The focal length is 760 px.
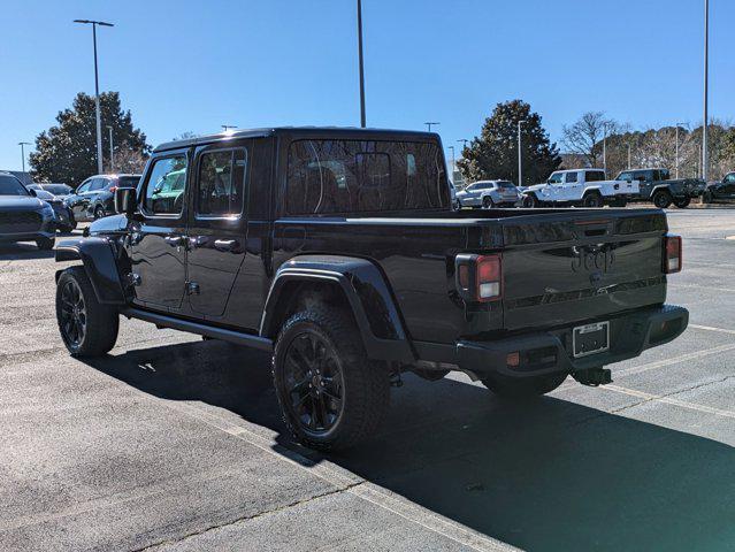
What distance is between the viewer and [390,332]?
3977 millimetres

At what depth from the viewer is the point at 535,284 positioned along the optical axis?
3.88 metres

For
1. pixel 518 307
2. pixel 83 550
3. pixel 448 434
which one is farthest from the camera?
pixel 448 434

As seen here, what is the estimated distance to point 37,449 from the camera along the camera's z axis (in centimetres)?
448

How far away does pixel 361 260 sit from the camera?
4.13 meters

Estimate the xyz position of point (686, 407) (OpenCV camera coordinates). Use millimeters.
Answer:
(2131, 881, 5086)

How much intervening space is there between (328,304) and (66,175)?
79.0 m

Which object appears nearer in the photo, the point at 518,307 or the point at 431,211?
the point at 518,307

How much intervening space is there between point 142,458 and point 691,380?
402cm

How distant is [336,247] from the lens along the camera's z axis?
4.30 m

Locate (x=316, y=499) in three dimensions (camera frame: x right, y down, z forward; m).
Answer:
(-0.25, 1.09, 3.70)

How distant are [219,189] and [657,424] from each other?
10.7 ft

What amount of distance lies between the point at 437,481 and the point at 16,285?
1000 centimetres

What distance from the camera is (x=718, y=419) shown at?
4.82 meters

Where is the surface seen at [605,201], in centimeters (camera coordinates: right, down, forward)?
(1199, -374, 3831)

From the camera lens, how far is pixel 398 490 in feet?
12.5

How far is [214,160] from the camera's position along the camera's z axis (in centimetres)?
535

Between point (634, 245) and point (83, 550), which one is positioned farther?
point (634, 245)

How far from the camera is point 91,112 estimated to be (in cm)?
7850

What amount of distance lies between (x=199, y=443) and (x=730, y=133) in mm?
67999

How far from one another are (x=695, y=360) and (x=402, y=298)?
11.8ft

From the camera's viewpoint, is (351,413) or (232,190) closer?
(351,413)

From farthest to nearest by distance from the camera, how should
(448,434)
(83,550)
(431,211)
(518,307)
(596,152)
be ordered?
1. (596,152)
2. (431,211)
3. (448,434)
4. (518,307)
5. (83,550)
